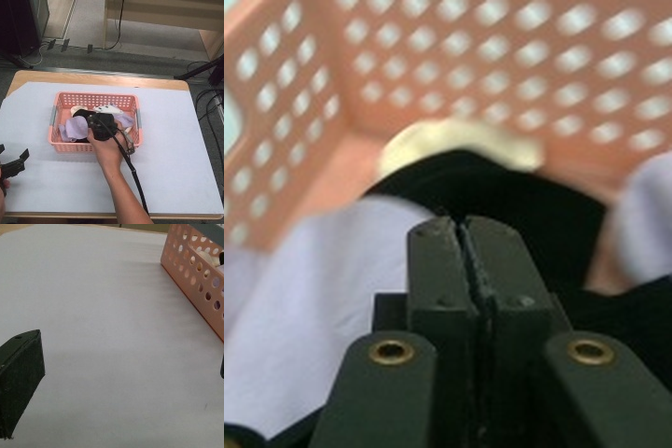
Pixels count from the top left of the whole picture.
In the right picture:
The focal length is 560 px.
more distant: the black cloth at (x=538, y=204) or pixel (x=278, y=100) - Pixel (x=278, y=100).
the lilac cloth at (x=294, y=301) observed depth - 17.4 cm.
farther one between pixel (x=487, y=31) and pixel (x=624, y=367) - Pixel (x=487, y=31).
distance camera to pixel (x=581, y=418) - 6.2 cm.
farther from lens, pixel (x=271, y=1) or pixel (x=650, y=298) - Pixel (x=271, y=1).
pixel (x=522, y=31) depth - 19.9 cm.
